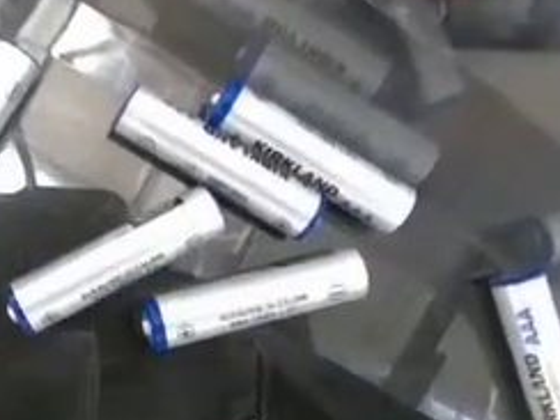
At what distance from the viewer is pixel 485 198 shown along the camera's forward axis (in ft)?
0.55

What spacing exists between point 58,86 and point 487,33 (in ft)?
0.29

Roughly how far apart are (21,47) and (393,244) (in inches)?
3.36

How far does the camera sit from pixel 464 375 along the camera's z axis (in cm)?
16.6

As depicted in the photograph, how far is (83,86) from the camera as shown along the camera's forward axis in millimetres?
143

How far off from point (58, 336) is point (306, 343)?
0.164ft

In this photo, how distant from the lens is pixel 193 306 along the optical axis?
13.8cm

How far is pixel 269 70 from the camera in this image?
150 mm

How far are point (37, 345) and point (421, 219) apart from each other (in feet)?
0.27

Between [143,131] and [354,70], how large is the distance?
1.85 inches

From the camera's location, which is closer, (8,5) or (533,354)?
(8,5)

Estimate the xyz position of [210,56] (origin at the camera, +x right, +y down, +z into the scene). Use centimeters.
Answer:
(-1.5, -3.1, 15.2)

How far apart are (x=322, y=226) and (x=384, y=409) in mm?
76

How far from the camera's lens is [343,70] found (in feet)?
0.53

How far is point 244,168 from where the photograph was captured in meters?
0.14

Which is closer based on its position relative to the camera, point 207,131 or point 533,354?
point 207,131

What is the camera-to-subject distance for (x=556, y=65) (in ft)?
0.57

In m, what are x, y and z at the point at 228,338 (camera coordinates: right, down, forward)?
(-0.011, 0.026, 0.150)

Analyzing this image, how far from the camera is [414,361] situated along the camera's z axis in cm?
16.3

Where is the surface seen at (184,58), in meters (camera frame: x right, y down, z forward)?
(-0.019, -0.030, 0.150)
